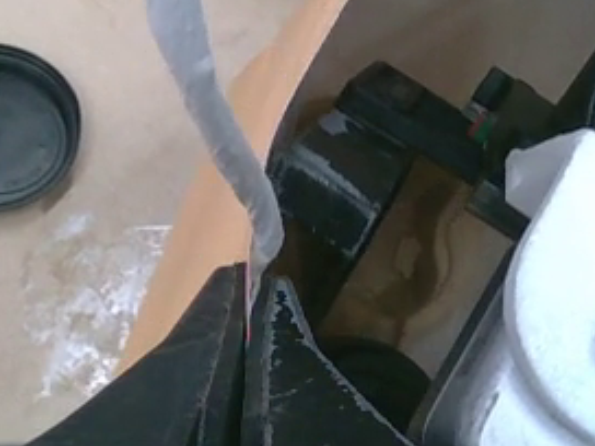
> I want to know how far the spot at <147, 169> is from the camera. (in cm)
44.3 centimeters
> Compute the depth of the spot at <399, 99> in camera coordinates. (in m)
0.199 meters
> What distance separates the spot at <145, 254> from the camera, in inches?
16.8 inches
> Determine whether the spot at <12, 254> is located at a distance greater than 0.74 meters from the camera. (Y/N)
N
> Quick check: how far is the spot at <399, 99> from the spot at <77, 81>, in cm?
29.7 centimeters
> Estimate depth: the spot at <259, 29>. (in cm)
48.4 centimeters
